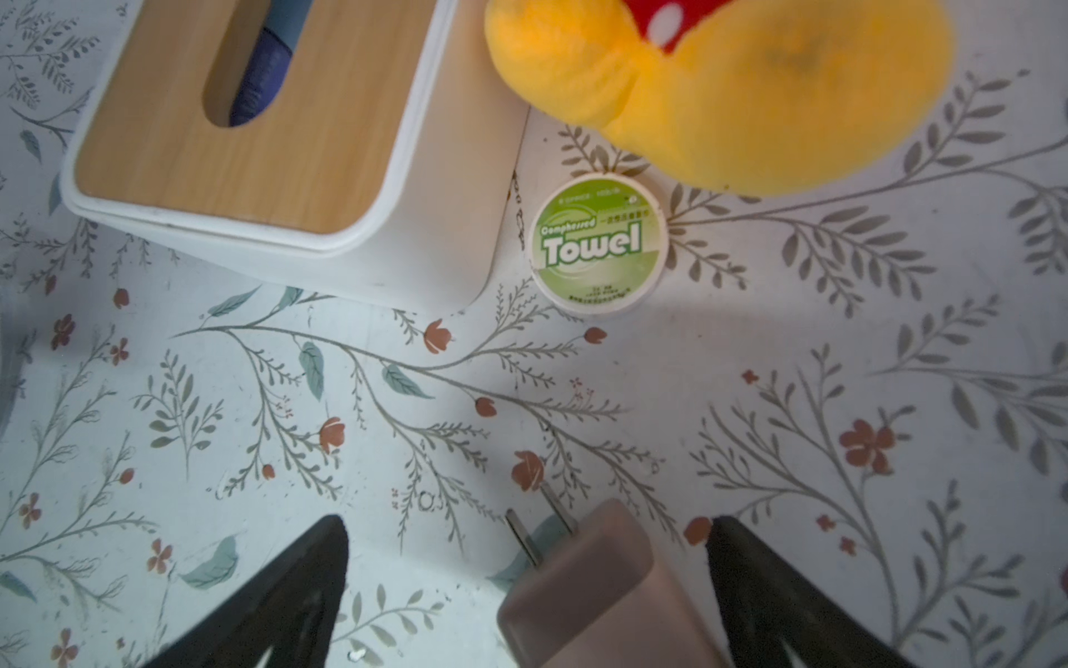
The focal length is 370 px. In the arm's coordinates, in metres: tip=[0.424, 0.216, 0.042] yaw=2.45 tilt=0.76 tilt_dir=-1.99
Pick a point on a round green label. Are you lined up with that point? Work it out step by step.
Round green label: pixel (598, 235)
Spot straight below the gripper: (550, 520)
Offset right in the picture ≈ 0.020 m
Offset up in the picture ≈ 0.083 m
Picture right, in the arm's axes = (cos(yaw), sin(yaw)) = (cos(2.45), sin(2.45)) = (-0.770, 0.638)
Picture up, in the arm's axes = (-sin(yaw), cos(yaw)) = (-0.638, -0.770)
Move = offset right * picture right + offset up * picture up = 0.020 * (-0.770, 0.638) + 0.083 * (-0.638, -0.770) = (-0.068, -0.051) m
Target = tip + move = (0.424, 0.216) + (-0.068, -0.051) = (0.356, 0.165) m
Distance to move = sqrt((-0.068)^2 + (-0.051)^2) = 0.085 m
Lined up (within 0.02 m)? 0.085 >= 0.02, so no
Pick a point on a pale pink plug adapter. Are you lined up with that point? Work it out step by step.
Pale pink plug adapter: pixel (598, 608)
Spot straight below the gripper: (550, 520)
Offset right in the picture ≈ 0.017 m
Offset up in the picture ≈ -0.012 m
Picture right, in the arm's axes = (cos(yaw), sin(yaw)) = (cos(2.45), sin(2.45)) = (-0.770, 0.638)
Picture up, in the arm's axes = (-sin(yaw), cos(yaw)) = (-0.638, -0.770)
Move = offset right * picture right + offset up * picture up = 0.017 * (-0.770, 0.638) + (-0.012) * (-0.638, -0.770) = (-0.005, 0.020) m
Target = tip + move = (0.424, 0.216) + (-0.005, 0.020) = (0.419, 0.236) m
Distance to move = sqrt((-0.005)^2 + 0.020^2) = 0.021 m
Lined up (within 0.02 m)? 0.021 >= 0.02, so no
